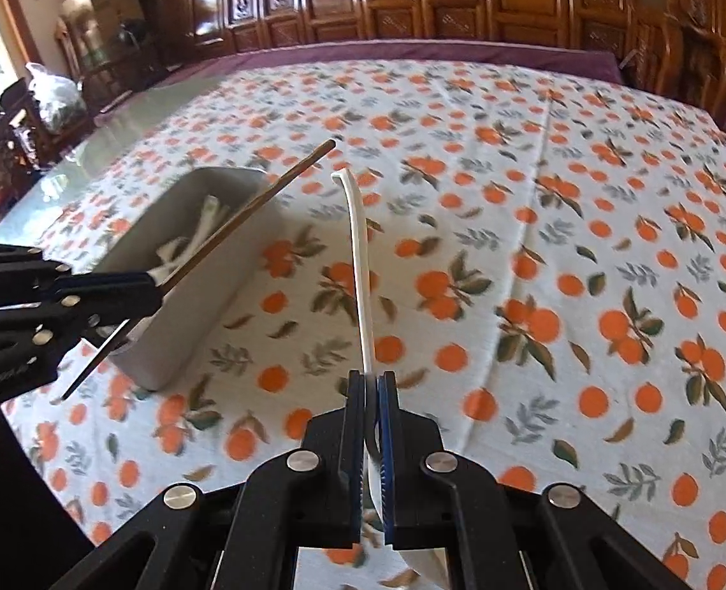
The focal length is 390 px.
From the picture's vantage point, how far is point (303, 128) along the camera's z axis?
50.1 cm

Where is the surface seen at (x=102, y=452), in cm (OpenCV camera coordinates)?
(-20.2, 12.2, 23.7)

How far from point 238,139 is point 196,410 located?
41.4 centimetres

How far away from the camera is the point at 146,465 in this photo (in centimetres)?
22.7

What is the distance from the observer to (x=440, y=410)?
0.738 ft

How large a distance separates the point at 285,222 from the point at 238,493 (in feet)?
1.043

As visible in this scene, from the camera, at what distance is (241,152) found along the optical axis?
48.7 centimetres

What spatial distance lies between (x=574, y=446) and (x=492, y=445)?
50mm

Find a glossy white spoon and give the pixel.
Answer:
[361,266]

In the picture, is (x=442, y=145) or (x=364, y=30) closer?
(x=442, y=145)

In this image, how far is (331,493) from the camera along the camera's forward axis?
2.93 inches

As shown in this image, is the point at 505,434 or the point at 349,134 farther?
the point at 349,134

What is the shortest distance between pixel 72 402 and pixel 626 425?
0.427 m

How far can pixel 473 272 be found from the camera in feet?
0.944

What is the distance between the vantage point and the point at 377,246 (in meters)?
0.324

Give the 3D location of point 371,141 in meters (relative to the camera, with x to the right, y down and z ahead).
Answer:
(0.010, -0.183, 0.443)

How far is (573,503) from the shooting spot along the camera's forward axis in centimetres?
6.3

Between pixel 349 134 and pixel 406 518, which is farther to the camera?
pixel 349 134
